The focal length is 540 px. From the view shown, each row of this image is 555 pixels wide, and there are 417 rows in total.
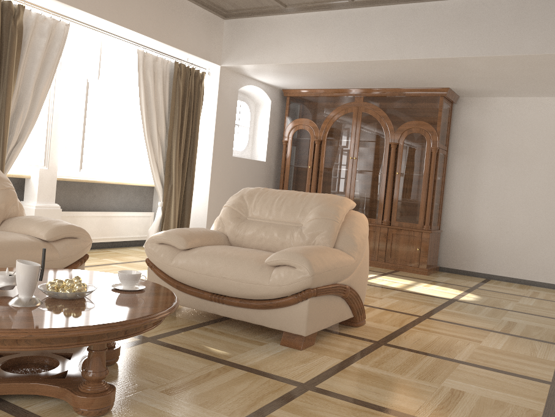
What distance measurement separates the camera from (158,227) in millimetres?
6137

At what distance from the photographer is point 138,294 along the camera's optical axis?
240 centimetres

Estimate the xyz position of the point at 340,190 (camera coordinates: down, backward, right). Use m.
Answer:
(-0.24, -7.30, 0.85)

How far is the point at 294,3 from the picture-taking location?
5842 mm

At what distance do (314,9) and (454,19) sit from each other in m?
1.51

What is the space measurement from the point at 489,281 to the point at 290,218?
3.86 meters

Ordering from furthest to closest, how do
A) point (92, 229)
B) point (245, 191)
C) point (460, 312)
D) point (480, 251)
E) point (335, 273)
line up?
point (480, 251)
point (92, 229)
point (460, 312)
point (245, 191)
point (335, 273)

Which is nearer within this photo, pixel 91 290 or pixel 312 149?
pixel 91 290

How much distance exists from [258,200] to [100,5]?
2504 millimetres

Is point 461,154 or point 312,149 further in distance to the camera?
point 312,149

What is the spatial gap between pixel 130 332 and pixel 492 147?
595 cm

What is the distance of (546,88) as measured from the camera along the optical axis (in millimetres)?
6080

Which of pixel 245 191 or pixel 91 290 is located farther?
pixel 245 191

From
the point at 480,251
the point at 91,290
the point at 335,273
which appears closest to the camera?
the point at 91,290

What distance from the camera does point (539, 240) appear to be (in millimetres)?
6558

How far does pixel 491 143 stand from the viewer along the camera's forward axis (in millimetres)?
6851

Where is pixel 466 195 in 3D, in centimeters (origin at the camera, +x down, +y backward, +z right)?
(-17, -700, 245)

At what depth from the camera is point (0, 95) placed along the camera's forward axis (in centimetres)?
438

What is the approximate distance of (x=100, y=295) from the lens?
2.31 m

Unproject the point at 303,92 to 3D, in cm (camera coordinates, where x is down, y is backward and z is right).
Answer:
(-162, -756, 36)

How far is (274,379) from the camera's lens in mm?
2600

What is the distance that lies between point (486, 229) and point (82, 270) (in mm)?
5460

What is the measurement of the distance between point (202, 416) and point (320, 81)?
542cm
